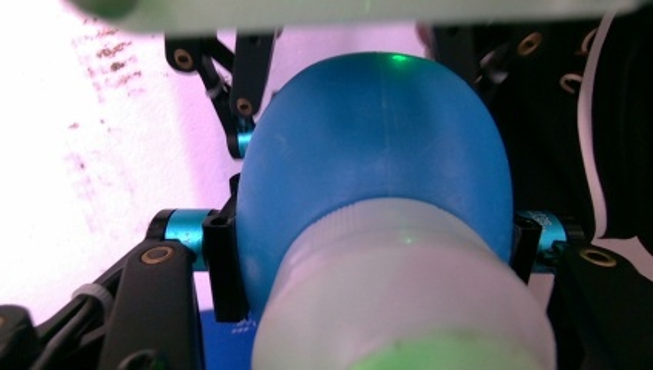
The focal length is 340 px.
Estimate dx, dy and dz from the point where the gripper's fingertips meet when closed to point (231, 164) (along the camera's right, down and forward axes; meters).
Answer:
(-0.086, -0.024, 0.154)

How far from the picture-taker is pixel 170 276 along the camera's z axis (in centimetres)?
7.9

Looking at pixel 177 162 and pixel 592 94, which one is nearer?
pixel 177 162

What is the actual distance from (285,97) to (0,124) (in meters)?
0.297

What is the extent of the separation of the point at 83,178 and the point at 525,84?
16.58 inches

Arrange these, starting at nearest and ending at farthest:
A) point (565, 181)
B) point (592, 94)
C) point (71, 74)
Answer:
point (71, 74) < point (592, 94) < point (565, 181)

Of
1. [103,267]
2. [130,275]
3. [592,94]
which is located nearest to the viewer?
[130,275]

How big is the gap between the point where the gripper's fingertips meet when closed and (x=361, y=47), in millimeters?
173

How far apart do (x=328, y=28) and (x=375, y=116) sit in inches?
7.43

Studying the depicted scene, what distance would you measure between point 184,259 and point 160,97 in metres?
0.210

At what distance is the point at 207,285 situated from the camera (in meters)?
0.291

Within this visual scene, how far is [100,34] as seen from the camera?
0.245 metres

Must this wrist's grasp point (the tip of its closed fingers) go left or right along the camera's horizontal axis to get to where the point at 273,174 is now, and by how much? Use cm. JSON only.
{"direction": "left", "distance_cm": 2.4}

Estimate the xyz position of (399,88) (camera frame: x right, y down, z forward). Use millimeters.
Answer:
(19, -25, 86)

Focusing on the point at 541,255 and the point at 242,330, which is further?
the point at 242,330

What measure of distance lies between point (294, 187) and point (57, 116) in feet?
0.894

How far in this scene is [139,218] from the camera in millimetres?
279

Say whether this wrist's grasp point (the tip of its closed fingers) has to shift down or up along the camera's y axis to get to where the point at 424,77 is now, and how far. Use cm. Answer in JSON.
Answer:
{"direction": "up", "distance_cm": 3.6}

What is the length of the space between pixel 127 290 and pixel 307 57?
213 millimetres

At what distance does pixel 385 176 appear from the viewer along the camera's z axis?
0.080 metres

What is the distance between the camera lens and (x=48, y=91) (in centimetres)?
25.5

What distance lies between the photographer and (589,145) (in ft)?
1.147

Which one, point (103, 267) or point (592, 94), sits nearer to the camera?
point (103, 267)

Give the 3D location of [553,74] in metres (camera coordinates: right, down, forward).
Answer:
(0.232, -0.113, 0.339)

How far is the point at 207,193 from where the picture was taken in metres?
0.274

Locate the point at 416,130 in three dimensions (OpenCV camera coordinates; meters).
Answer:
(0.022, -0.013, 0.082)

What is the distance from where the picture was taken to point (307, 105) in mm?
89
